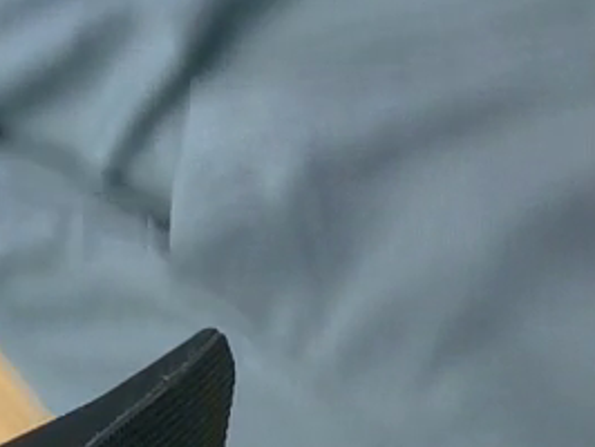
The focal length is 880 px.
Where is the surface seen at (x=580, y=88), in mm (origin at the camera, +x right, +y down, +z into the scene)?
(67, -32, 200)

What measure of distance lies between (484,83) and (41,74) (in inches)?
5.40

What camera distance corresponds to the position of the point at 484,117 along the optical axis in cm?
21.4

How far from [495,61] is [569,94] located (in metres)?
0.020

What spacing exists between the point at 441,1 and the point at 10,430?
0.712 feet

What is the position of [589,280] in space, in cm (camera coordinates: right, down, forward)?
(7.2, 1.4, 20.8)

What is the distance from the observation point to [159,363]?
5.26 inches

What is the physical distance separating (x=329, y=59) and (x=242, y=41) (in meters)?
0.027

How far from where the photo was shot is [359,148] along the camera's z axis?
233mm

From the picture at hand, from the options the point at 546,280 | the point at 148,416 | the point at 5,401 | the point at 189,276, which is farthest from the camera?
the point at 5,401

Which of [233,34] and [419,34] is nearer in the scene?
[419,34]

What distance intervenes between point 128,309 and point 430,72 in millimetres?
126

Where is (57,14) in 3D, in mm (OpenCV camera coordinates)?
(-69, -61, 271)

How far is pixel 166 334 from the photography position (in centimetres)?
28.0

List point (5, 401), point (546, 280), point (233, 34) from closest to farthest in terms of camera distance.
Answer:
point (546, 280)
point (233, 34)
point (5, 401)

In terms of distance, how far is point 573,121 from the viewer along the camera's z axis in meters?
0.203

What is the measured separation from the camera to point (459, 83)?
0.707ft

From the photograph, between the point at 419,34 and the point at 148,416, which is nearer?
the point at 148,416

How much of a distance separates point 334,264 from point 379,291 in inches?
0.59

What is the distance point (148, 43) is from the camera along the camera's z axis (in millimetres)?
259

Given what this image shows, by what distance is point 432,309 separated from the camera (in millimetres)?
232

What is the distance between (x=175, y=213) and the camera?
269 mm

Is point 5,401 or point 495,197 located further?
point 5,401
